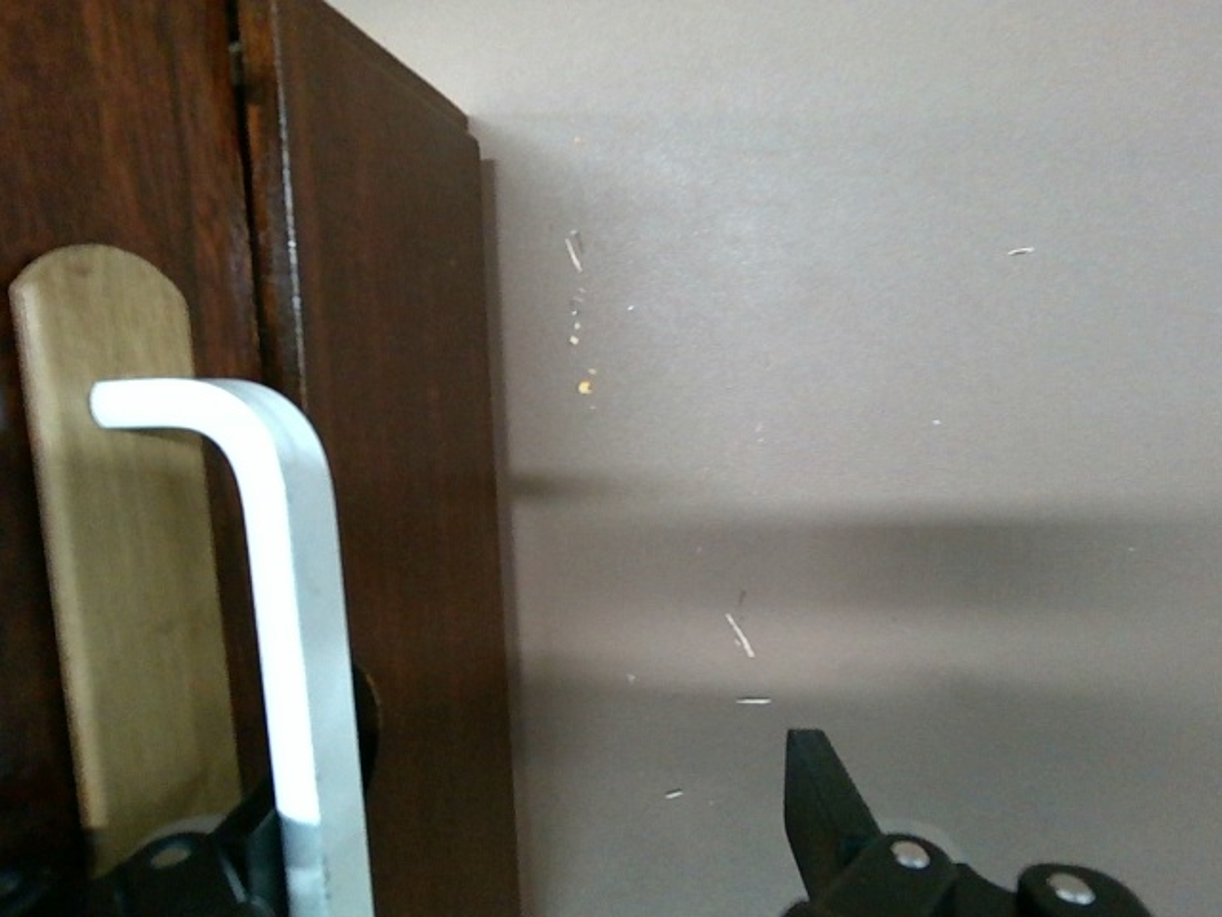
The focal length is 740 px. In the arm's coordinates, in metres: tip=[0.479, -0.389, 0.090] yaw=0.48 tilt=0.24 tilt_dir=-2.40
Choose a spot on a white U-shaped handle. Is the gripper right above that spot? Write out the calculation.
White U-shaped handle: pixel (260, 430)
Spot straight below the gripper: (651, 603)
Gap right in the picture ≈ -0.029 m
Gap up in the picture ≈ 0.077 m
Picture right, in the arm's axes = (cos(yaw), sin(yaw)) = (cos(0.48), sin(0.48)) = (0.887, 0.462)
Picture up, in the arm's axes = (-sin(yaw), cos(yaw)) = (-0.462, 0.887)
Move = gap right × picture right + gap up × picture up = -0.029 × (0.887, 0.462) + 0.077 × (-0.462, 0.887) = (-0.061, 0.055) m
Goal = tip + move = (0.479, -0.389) + (-0.061, 0.055) = (0.418, -0.334) m
Length of the move = √((-0.061)² + 0.055²) = 0.082 m
Lined up (within 0.02 m)? 0.082 ≥ 0.02, so no
